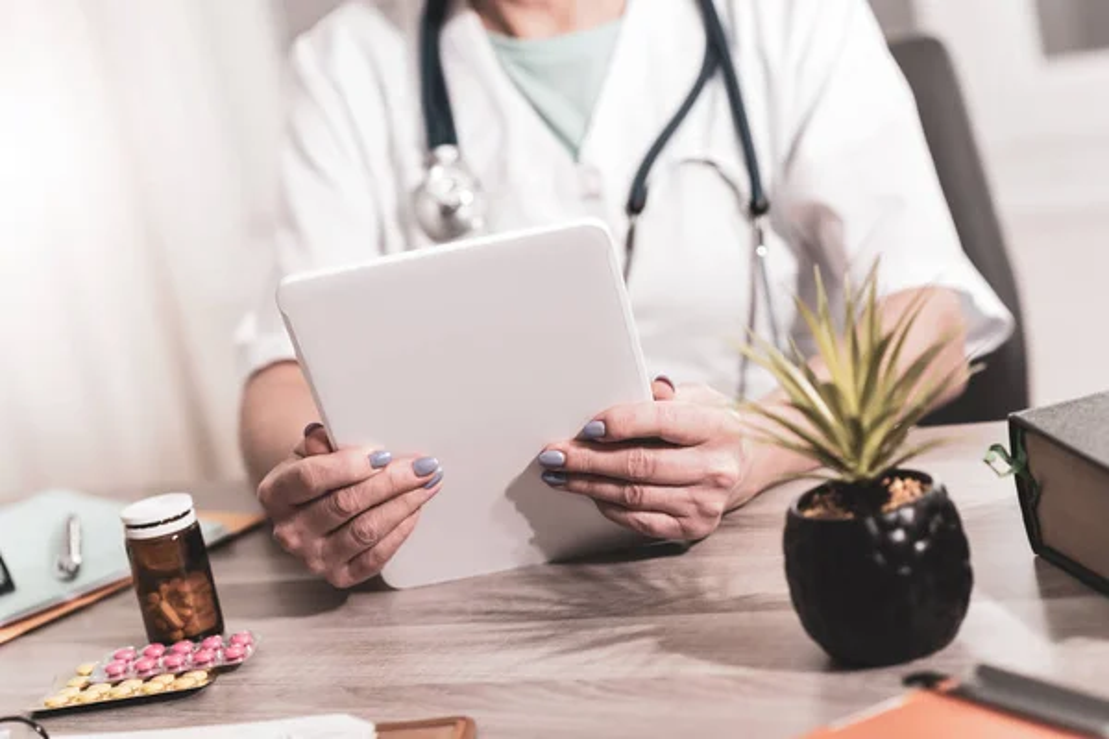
Please compare the white bottle cap and the black ceramic pot and say which is nearer to the camera.

The black ceramic pot

Estimate the white tablet's real width, not how big it looks in the image.

0.6 feet

I'm curious how wide the black ceramic pot is.

0.3 feet

